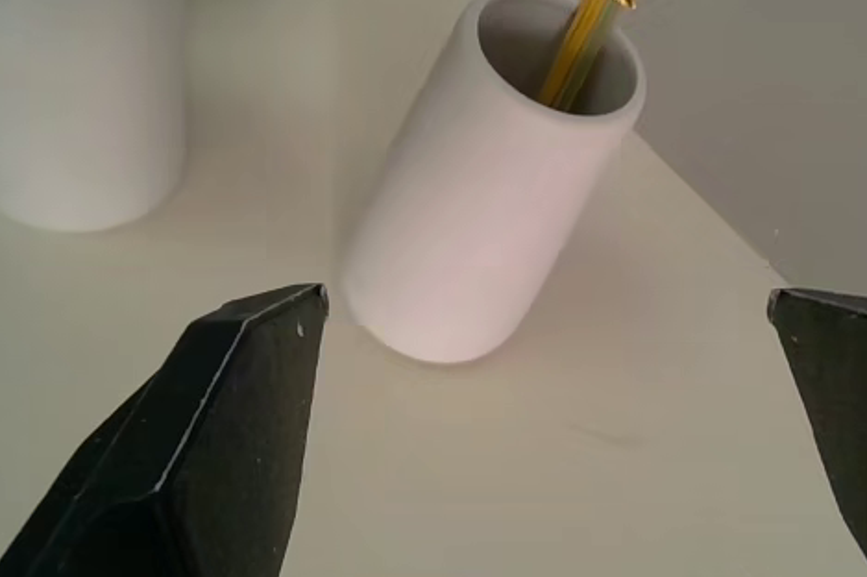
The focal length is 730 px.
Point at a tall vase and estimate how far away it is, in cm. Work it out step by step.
Pixel: (488, 180)
Edges: (402, 131), (573, 222)
Size in the image = √((573 - 402)² + (222 - 131)²) = 194 px
True size ≈ 6.1 cm
Distance from the camera = focal length × true size / size in the image = 730 × 6.1 / 194 = 23.0 cm
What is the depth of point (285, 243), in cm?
30.0
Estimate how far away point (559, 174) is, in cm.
20.2
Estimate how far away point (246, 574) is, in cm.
7.1
